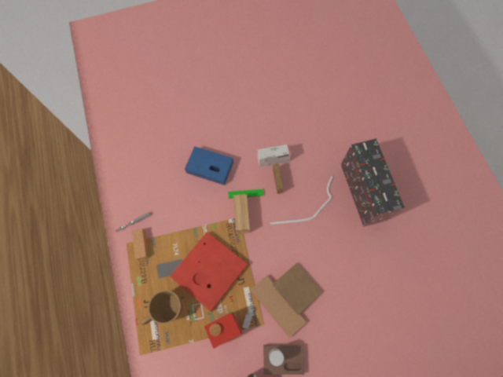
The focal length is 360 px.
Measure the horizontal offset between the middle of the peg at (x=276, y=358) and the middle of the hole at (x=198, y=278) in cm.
24.4 centimeters
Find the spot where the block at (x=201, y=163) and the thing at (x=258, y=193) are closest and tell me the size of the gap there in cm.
2.1 centimeters
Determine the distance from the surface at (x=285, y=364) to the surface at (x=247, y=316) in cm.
13.2 centimeters
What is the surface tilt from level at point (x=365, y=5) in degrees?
0 degrees
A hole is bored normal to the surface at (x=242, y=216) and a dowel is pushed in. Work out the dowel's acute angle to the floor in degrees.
90 degrees
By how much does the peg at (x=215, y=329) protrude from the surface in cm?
0.8 centimeters
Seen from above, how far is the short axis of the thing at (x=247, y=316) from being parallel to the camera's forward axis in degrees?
72 degrees
